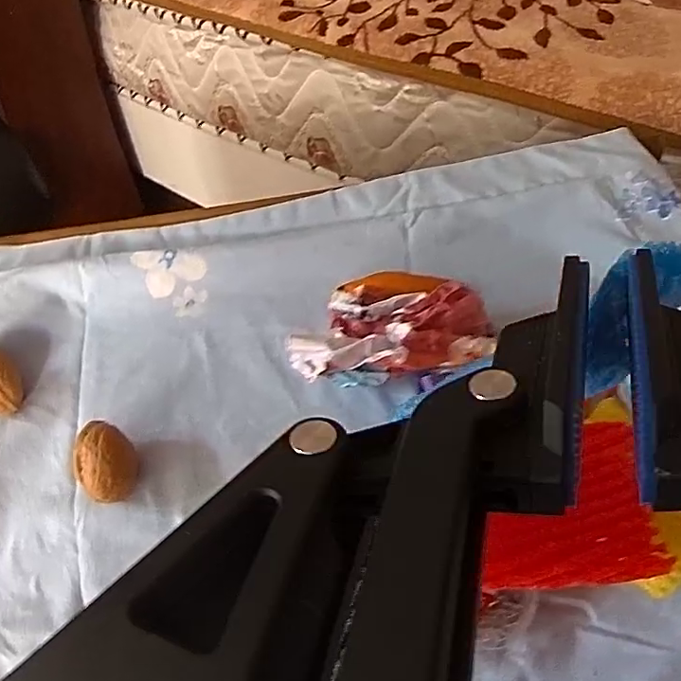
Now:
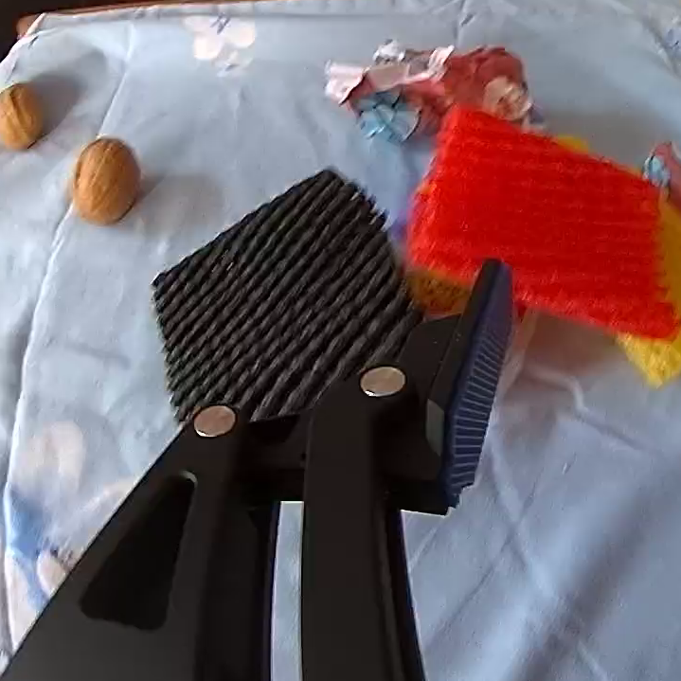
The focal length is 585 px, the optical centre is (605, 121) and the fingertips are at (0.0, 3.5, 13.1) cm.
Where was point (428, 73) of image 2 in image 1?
[391, 351]
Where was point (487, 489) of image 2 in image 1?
out of view
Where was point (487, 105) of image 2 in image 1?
[452, 362]
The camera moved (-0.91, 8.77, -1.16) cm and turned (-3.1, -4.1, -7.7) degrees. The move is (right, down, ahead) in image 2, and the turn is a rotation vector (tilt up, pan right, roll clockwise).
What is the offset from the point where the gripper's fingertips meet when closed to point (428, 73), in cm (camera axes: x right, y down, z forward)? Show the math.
In image 1: (391, 351)
Lens distortion: too large to triangulate
Estimated depth ≈ 22.9 cm
Right of the camera ≈ -7.2 cm
Down from the camera ≈ -2.0 cm
Offset = (right, down, depth) − fingertips = (-7.2, -2.0, 22.9) − (0.0, 3.5, 13.1) = (-7.2, -5.5, 9.8) cm
Between the fingers? no
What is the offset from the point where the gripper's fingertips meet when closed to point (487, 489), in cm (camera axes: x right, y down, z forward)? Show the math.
In image 1: out of view, so can't triangulate
Estimated depth ≈ 16.2 cm
Right of the camera ≈ -3.9 cm
Down from the camera ≈ 12.1 cm
Offset = (right, down, depth) − fingertips = (-3.9, 12.1, 16.2) − (0.0, 3.5, 13.1) = (-3.9, 8.6, 3.1) cm
Between the fingers? no
